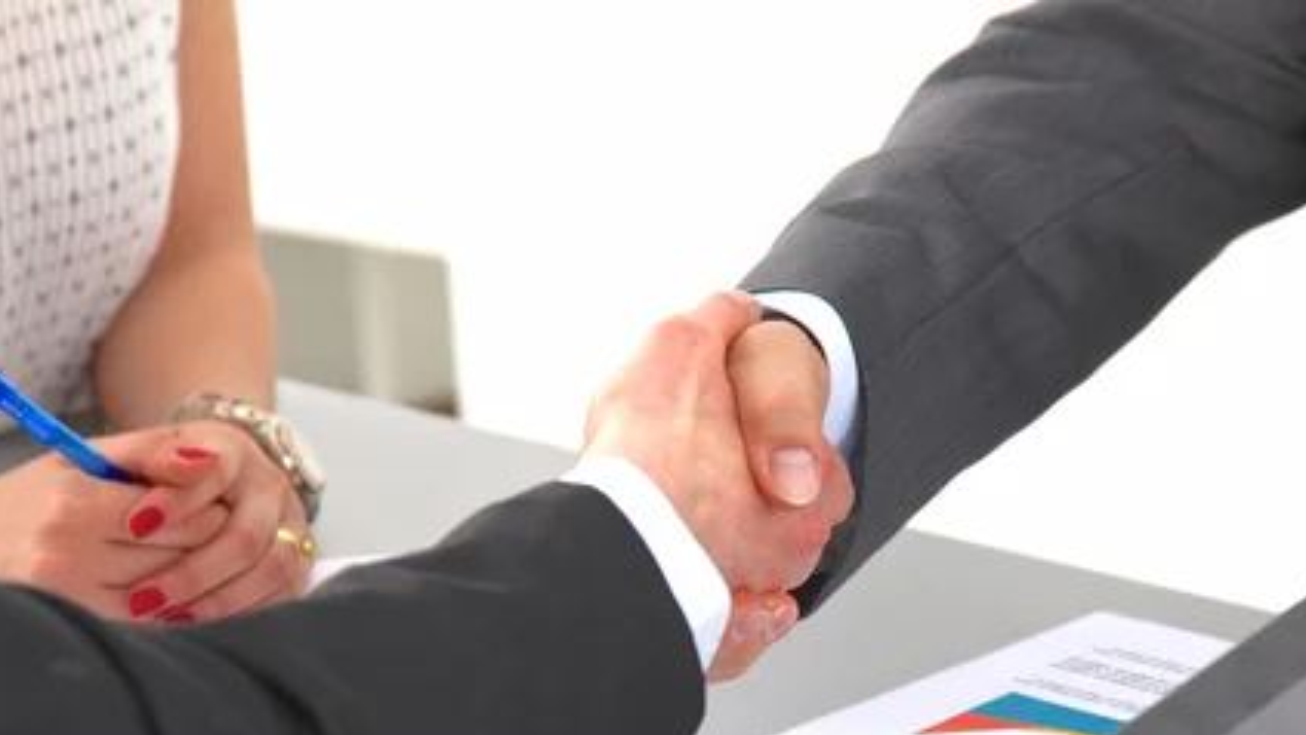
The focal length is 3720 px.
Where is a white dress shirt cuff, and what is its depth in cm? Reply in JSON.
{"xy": [665, 548], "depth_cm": 145.6}
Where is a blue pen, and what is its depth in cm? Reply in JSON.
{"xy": [35, 418], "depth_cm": 167.9}
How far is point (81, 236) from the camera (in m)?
2.094
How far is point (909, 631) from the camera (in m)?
1.766
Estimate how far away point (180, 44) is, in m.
2.142
